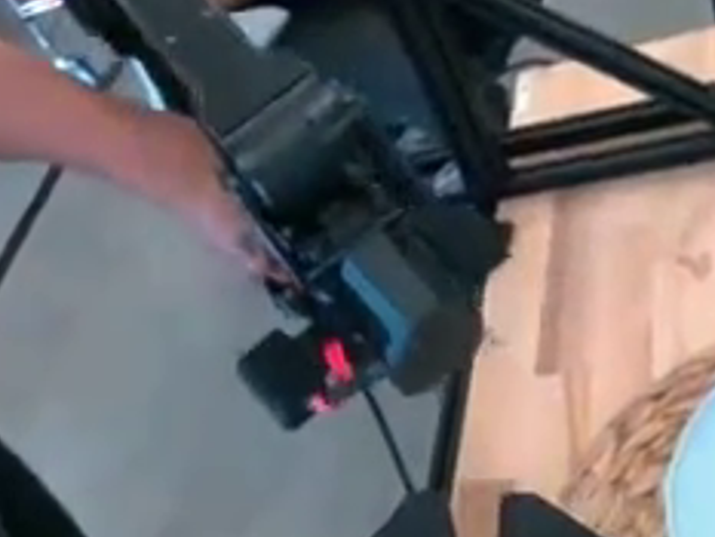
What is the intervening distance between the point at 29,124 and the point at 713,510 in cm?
44.6

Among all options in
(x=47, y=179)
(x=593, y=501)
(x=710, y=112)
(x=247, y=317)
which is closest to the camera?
(x=593, y=501)

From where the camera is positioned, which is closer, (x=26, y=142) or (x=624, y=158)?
(x=26, y=142)

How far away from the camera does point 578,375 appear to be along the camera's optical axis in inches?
28.81

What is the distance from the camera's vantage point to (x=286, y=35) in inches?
64.13

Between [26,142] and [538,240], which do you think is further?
[538,240]

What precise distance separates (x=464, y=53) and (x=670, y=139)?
19.1 centimetres

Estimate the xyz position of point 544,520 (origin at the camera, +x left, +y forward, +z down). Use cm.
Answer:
(-1.8, 9.4, 2.4)

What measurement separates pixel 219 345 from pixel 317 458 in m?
0.477

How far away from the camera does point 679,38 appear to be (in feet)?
3.179

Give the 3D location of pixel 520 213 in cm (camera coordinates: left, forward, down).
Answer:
(-14.5, 89.2, -4.8)

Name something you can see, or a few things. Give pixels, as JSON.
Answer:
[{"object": "red light", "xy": [336, 360]}]

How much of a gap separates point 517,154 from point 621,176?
103 mm

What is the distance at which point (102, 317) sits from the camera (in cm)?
257.1

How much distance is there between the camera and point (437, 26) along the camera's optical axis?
2.618ft

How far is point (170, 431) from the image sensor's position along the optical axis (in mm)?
2156

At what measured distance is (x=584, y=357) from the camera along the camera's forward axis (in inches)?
29.18

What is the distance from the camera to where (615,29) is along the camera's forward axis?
8.134ft
